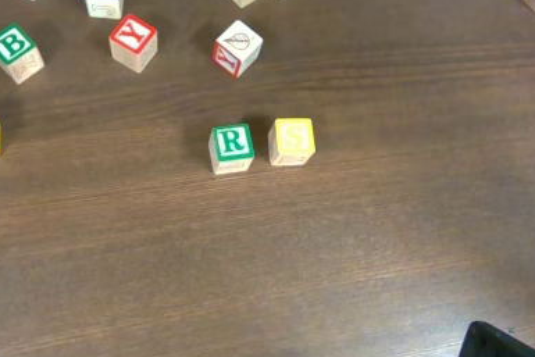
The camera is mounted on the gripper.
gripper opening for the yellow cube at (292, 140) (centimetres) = 3.7
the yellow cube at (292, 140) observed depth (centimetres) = 36.4
